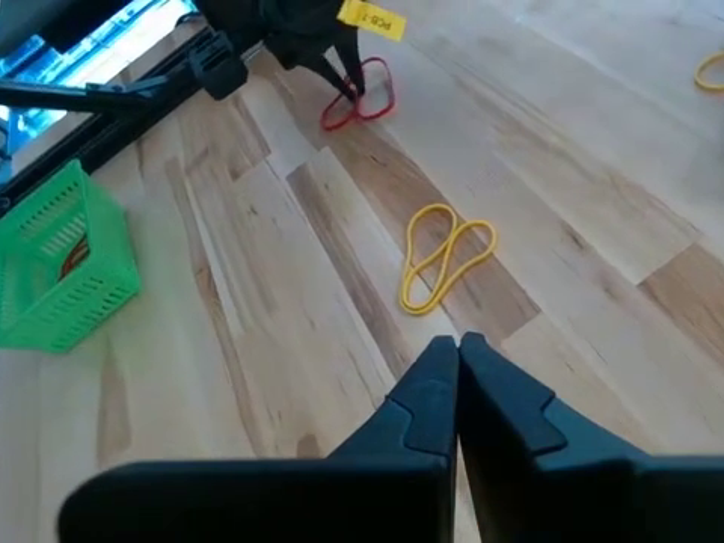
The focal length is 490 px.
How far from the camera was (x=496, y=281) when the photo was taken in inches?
10.77

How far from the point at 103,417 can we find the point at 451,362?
1.194ft

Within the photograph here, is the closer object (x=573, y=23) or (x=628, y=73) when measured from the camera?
(x=628, y=73)

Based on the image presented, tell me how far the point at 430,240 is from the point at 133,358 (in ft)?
0.808

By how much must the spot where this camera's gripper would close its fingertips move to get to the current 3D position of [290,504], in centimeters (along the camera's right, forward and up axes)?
(-2.7, -7.2, 0.2)

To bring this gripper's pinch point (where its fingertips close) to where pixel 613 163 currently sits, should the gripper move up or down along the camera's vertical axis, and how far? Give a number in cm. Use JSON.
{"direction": "up", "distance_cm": 8.2}

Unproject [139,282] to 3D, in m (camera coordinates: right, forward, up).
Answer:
(-0.183, 0.425, -0.009)

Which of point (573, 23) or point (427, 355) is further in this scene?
point (573, 23)

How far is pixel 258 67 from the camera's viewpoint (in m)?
0.525

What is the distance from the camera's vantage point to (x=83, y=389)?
399mm

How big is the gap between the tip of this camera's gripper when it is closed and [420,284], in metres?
0.192

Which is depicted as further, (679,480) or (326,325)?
(326,325)

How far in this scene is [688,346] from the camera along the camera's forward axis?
0.690ft

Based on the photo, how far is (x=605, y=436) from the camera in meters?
0.060

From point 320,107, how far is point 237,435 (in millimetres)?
279

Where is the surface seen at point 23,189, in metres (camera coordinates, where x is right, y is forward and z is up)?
(-0.384, 0.597, 0.094)

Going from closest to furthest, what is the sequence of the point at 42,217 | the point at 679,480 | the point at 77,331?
the point at 679,480 < the point at 77,331 < the point at 42,217

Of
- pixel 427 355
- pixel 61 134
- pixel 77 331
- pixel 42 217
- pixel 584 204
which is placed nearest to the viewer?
pixel 427 355

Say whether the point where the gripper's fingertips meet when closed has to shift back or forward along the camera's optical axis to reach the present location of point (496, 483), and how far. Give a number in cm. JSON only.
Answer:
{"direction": "back", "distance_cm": 3.9}

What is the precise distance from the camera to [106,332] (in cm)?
42.2

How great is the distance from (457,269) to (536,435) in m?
0.233

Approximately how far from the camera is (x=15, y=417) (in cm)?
42.2

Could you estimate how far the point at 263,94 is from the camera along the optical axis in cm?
49.3

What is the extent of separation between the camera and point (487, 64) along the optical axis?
1.193 feet

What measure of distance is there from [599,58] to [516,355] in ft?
0.707

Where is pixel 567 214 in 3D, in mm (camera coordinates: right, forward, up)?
(119, 272, 33)
